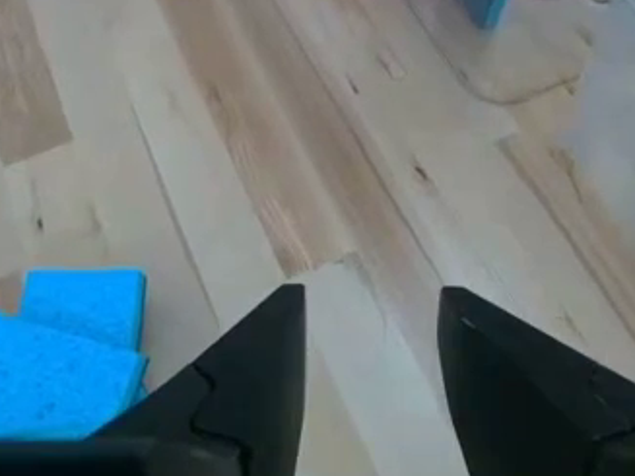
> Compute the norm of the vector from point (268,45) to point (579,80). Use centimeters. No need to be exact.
22 centimeters
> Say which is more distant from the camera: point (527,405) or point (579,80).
point (579,80)
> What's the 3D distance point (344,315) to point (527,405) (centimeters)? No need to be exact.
29 centimeters
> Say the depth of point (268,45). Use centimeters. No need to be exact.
44 centimeters
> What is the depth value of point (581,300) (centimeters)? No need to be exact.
36 centimeters
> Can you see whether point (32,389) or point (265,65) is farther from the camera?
point (265,65)
